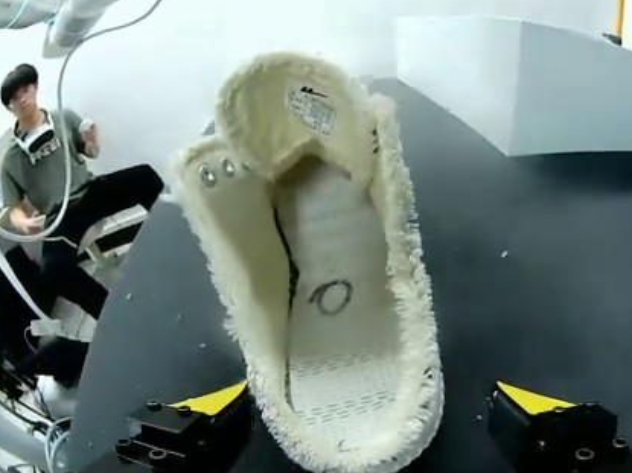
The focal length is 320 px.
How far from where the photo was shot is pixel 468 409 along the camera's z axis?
11.5 centimetres

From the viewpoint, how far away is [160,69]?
1288mm

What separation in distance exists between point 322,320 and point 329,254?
46 millimetres

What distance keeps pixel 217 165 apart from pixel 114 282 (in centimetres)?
18.2

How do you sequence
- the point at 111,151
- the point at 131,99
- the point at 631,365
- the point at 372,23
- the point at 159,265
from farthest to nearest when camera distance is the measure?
the point at 111,151 → the point at 131,99 → the point at 372,23 → the point at 159,265 → the point at 631,365

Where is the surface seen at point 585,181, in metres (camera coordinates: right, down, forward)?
(0.247, -0.062, 0.221)

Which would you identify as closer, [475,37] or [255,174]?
[255,174]

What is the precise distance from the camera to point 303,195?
0.214 metres

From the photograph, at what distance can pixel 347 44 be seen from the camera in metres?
1.276

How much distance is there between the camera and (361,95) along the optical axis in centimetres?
12.5

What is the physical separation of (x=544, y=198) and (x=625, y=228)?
7.7 centimetres

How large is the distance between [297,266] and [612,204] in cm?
27.0

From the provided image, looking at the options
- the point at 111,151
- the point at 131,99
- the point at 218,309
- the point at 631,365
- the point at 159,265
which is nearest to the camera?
the point at 631,365

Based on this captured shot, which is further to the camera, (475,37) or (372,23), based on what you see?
(372,23)

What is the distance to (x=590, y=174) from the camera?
0.229 m

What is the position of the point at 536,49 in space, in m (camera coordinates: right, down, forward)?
(0.178, -0.175, 0.197)

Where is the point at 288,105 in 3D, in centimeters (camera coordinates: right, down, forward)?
(-1.6, -6.6, 15.4)

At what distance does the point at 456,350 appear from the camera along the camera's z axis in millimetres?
139

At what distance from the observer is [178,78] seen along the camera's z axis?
1.333m

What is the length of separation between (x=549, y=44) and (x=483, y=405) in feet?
0.963

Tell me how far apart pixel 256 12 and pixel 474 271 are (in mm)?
1480

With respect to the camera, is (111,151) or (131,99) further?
(111,151)

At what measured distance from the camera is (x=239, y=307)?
0.385 ft
